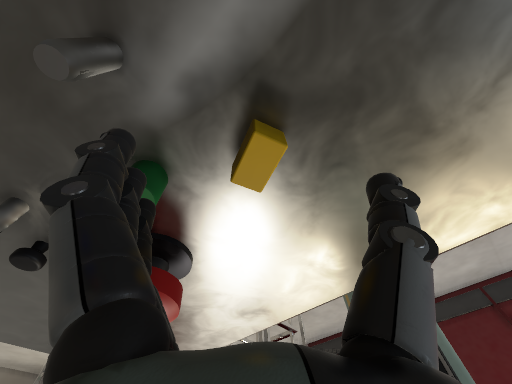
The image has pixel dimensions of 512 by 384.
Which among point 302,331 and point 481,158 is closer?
point 481,158

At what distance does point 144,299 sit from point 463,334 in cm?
248.5

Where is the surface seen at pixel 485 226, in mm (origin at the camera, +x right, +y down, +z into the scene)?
(278, 42, 269)

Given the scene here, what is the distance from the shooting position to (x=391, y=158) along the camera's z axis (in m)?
0.212

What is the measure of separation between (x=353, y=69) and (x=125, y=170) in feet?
0.557

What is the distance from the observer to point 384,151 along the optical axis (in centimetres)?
20.8

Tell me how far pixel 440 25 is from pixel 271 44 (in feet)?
0.381

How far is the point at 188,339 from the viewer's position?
1.440 ft

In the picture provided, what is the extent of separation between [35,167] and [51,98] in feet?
0.255

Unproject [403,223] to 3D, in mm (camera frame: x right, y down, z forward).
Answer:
(62, 13, 93)

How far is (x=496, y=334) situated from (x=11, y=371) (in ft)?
16.079

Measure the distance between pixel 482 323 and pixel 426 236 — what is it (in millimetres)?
2410

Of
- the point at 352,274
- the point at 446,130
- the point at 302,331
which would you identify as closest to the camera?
the point at 446,130

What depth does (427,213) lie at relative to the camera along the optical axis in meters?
0.255

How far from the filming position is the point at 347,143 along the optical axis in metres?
0.202

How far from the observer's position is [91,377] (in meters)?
0.030

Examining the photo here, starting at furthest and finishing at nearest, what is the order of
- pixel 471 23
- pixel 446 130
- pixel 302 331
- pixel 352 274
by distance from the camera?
1. pixel 302 331
2. pixel 352 274
3. pixel 446 130
4. pixel 471 23

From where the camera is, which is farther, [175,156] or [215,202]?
[215,202]

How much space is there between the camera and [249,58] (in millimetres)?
162

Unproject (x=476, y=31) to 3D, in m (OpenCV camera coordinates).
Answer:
(0.154, -0.112, 0.155)

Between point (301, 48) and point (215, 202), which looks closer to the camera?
point (301, 48)

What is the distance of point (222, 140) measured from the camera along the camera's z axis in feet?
0.650

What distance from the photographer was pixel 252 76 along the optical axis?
16.9 centimetres
